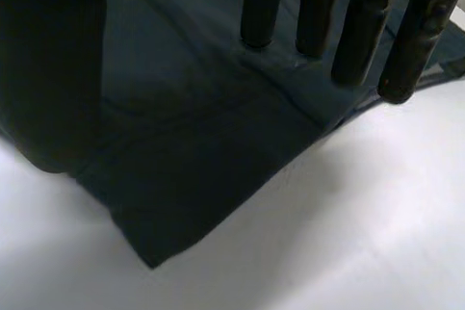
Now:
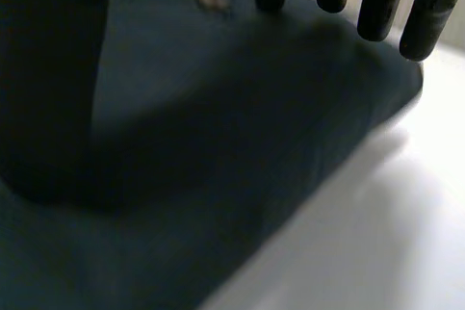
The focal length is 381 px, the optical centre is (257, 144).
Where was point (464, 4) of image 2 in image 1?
out of view
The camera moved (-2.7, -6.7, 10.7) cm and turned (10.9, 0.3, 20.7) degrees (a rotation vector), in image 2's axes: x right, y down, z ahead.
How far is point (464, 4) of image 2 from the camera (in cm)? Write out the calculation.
In image 1: out of view, so can't triangulate
Depth by eye ≈ 52.6 cm
